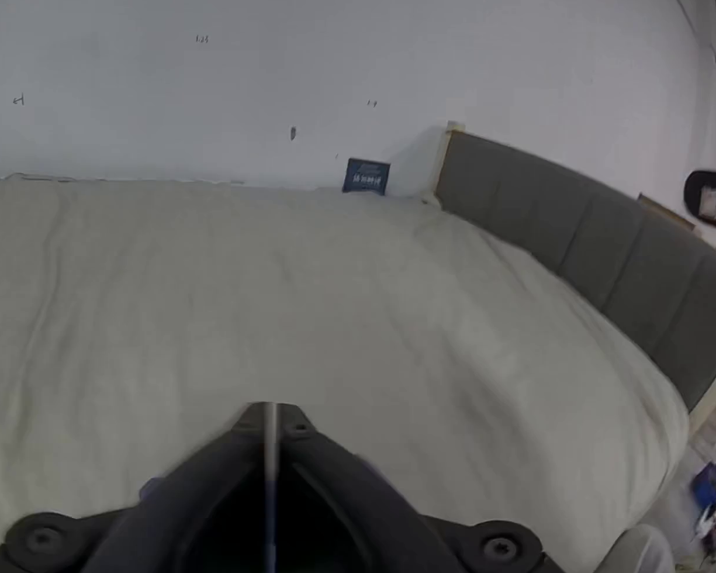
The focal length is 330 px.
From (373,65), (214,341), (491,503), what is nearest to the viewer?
(491,503)

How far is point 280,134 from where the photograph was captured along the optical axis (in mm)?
1022

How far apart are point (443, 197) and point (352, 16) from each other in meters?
0.724

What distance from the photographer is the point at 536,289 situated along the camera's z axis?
72.6 centimetres

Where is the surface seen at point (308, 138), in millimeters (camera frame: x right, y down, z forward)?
(-156, -512, 1066)

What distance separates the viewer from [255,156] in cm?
102.6

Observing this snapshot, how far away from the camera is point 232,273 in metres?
0.512

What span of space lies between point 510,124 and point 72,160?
180.4 cm

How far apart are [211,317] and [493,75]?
1472 mm

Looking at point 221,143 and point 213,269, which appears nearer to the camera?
point 213,269

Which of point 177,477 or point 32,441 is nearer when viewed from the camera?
point 177,477

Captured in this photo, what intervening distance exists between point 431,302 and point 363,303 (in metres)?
0.134

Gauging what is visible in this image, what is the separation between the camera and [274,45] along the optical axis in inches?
33.49

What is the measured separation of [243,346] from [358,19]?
1116 millimetres

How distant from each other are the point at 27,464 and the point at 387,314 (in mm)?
508

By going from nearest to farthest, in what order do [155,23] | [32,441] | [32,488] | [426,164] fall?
[32,488]
[32,441]
[155,23]
[426,164]

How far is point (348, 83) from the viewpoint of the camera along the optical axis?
101.4 cm

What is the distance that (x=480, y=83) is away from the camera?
1200 mm

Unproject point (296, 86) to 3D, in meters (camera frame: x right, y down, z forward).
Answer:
(-0.175, -0.658, 0.955)

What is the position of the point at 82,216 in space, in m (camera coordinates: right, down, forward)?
(-0.572, -0.142, 0.522)

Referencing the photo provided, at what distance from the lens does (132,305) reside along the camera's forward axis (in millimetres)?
373

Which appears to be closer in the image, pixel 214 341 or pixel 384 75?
pixel 214 341

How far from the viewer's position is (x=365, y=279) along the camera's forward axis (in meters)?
0.609
